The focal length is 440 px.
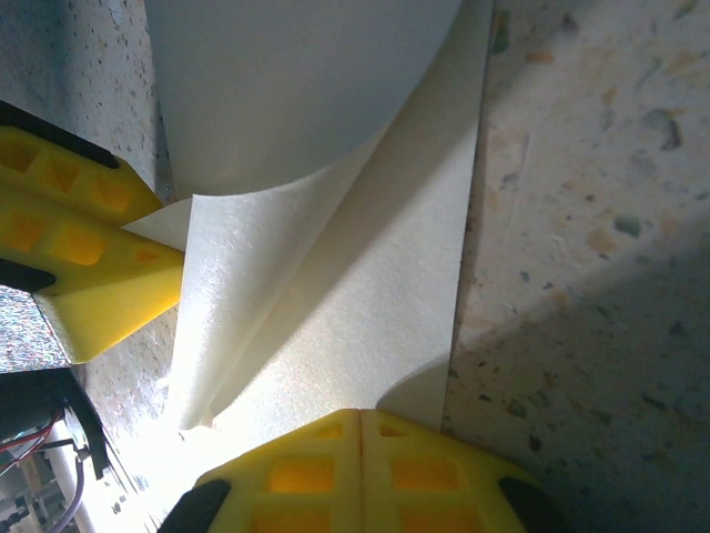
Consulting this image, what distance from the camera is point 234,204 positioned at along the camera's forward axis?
80 millimetres

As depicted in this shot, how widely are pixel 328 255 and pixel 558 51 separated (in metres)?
0.052

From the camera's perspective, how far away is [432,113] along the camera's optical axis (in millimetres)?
63

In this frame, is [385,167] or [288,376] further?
[288,376]

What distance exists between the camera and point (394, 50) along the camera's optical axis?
0.211 ft

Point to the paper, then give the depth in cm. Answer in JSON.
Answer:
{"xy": [332, 322], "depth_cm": 9.2}

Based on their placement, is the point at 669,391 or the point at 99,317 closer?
the point at 669,391

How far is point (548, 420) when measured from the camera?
6.3cm

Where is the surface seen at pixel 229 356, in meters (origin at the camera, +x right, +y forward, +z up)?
(-0.033, 0.112, -0.022)

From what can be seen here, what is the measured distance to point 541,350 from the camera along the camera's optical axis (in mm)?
61

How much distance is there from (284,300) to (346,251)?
2.5 centimetres

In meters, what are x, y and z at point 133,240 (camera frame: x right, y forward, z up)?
(-0.058, 0.113, 0.008)

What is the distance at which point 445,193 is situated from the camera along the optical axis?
6.5cm

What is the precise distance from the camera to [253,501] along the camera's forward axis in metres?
0.059

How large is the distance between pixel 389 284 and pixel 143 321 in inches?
3.12

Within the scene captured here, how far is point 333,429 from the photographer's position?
81mm

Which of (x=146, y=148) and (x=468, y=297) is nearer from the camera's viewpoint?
(x=468, y=297)

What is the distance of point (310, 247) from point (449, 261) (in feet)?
0.099
